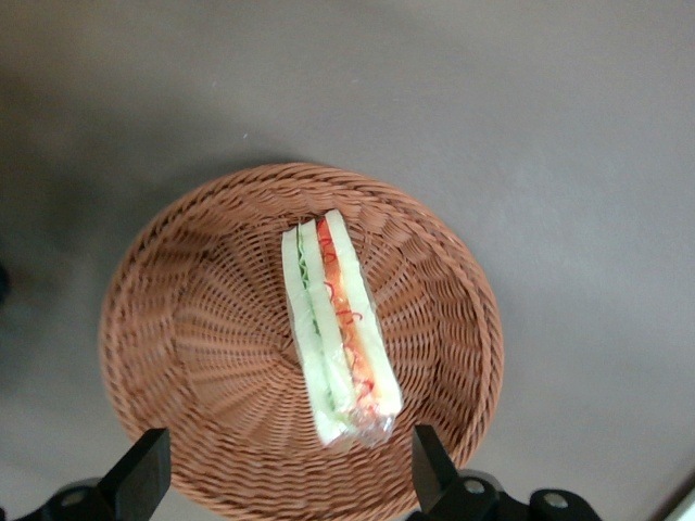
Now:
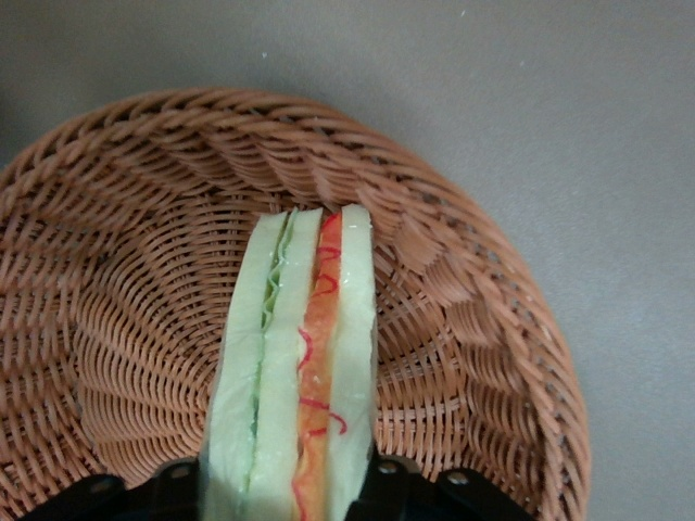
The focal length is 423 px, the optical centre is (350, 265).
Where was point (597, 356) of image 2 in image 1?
[490, 246]
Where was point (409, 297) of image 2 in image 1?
[378, 248]
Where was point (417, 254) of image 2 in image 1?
[375, 223]
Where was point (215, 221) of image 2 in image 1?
[250, 244]
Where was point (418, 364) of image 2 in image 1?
[396, 284]
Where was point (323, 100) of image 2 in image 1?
[289, 152]
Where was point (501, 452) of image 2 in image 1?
[454, 312]
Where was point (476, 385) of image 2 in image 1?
[430, 284]
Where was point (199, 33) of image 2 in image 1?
[199, 134]
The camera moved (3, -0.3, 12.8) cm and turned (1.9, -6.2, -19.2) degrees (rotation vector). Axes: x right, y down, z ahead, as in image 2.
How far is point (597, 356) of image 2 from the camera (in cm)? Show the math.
Match in image 1: (490, 246)
Lens distortion: small
Without the rotation = (490, 246) rotated by (-1.9, 6.2, 19.2) degrees = (538, 316)
Shift in x = 538 - 597 = -59 px
Pixels from centre = 538 - 350 = 188 px
Depth = (focal length * move right - pixels from centre * move ahead) / shift = (423 * 3 - 188 * 12.8) / (-59) = (1269 - 2406.4) / (-59) = -1137.4 / (-59) = 19.3 cm
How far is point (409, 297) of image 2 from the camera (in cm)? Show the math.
Match in image 1: (378, 248)
Lens distortion: small
Without the rotation = (378, 248) rotated by (-1.9, 6.2, 19.2) degrees = (425, 280)
Shift in y = 280 - 297 = -17 px
Pixels from centre = 280 - 265 = 15 px
Depth = (focal length * move down - pixels from centre * move ahead) / shift = (423 * (-0.3) - 15 * 12.8) / (-17) = (-126.9 - 192) / (-17) = -318.9 / (-17) = 18.8 cm
